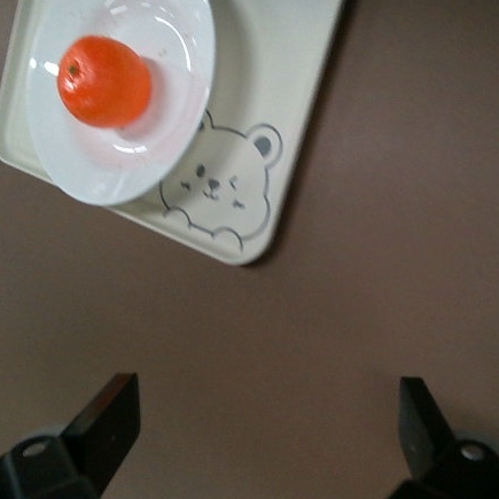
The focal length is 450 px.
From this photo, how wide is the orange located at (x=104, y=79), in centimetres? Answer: 7.3
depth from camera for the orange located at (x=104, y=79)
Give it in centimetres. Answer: 35.6
